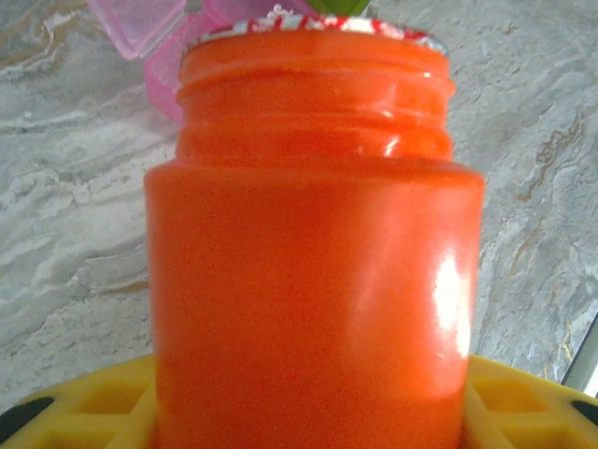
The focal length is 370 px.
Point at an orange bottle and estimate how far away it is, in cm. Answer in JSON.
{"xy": [314, 214], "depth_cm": 4.4}
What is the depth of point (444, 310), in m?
0.052
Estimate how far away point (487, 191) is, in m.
0.177
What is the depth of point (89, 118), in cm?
11.6
